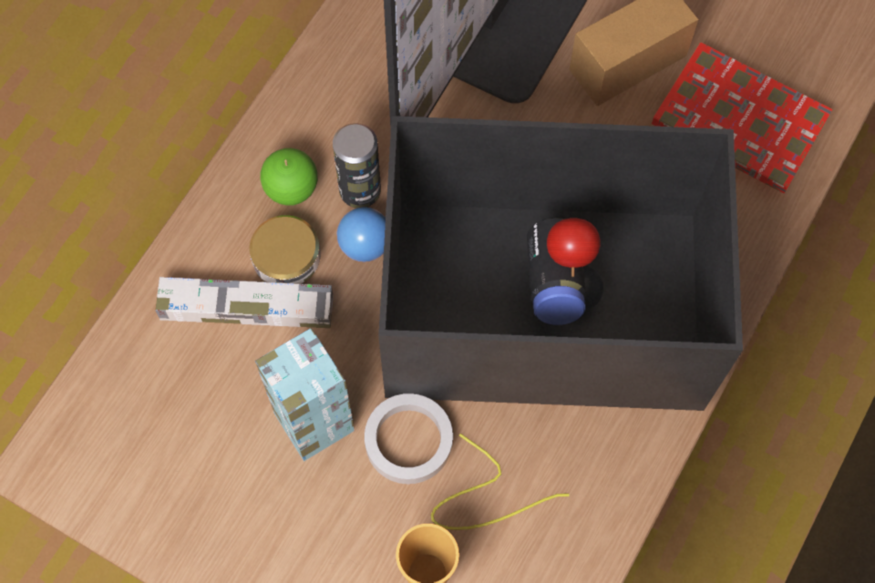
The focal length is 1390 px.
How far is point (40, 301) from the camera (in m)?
2.58
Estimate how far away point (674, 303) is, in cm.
169.5
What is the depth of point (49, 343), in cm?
255.0
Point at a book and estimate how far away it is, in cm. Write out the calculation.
Pixel: (747, 108)
Edge pixels: (676, 82), (807, 151)
Span in the image = √((807 - 676)² + (151 - 82)²) = 148 px
Physical span ≈ 18.9 cm
Depth = focal length × physical span / span in the image = 1390 × 18.9 / 148 = 177.5 cm
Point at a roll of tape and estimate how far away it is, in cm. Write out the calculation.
Pixel: (396, 407)
Edge pixels: (408, 393), (408, 483)
Span in the image = 483 - 393 = 90 px
Physical span ≈ 10.6 cm
Depth = focal length × physical span / span in the image = 1390 × 10.6 / 90 = 163.7 cm
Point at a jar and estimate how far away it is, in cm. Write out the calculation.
Pixel: (552, 280)
Edge pixels: (530, 273), (582, 269)
Span in the image = √((582 - 530)² + (273 - 269)²) = 52 px
Physical span ≈ 6.1 cm
Depth = focal length × physical span / span in the image = 1390 × 6.1 / 52 = 163.1 cm
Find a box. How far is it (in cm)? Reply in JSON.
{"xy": [306, 393], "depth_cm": 144.7}
